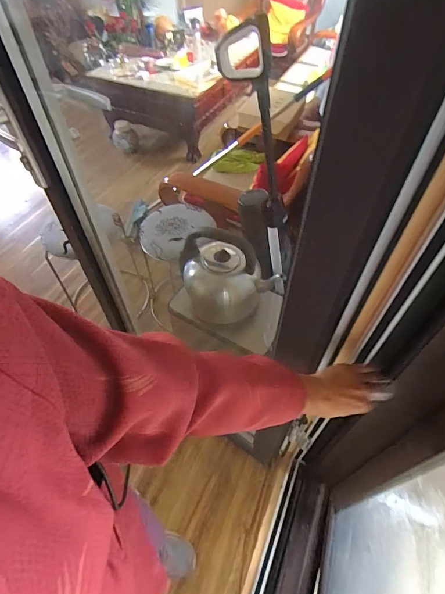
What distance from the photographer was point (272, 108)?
1559mm

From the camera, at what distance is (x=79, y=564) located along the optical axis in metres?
0.197

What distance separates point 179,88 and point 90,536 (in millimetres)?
2231

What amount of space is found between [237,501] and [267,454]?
187 mm

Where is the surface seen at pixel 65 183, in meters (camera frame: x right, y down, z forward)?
(-0.316, -0.230, 0.688)

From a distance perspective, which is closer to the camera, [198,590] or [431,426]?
[431,426]

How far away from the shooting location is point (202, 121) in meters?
2.161

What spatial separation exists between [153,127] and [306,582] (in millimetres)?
2384

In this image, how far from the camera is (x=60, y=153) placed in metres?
0.650

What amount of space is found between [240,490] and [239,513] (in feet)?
0.207

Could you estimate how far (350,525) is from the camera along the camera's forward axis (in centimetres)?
87.6

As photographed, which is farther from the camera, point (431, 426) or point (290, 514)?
point (290, 514)

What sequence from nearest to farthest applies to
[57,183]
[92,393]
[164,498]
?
[92,393] < [57,183] < [164,498]

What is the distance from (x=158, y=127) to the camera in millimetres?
2195

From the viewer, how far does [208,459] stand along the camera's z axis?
3.979ft

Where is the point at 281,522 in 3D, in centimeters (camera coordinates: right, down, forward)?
(18.5, 69.8, 110.4)

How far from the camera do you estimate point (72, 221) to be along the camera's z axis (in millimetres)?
783

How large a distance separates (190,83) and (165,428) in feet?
6.971

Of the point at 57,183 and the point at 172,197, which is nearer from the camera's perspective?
the point at 57,183

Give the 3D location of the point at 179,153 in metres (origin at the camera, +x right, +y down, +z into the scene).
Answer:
(-0.282, -0.955, 2.225)

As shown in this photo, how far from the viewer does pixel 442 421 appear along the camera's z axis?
1.677 ft

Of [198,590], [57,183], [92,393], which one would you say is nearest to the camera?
[92,393]

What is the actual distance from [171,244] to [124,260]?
57.4 cm
